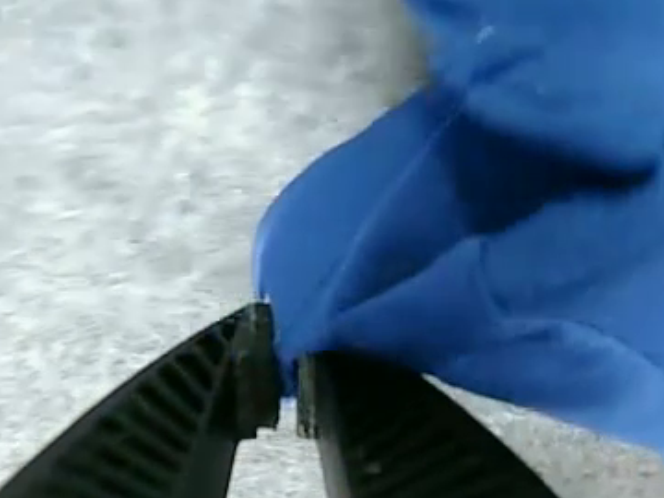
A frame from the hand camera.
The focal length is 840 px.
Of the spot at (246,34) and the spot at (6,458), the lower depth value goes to the spot at (246,34).
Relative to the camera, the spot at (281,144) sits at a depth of 16.0 centimeters.
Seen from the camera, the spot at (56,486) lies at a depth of 9.2 centimeters.
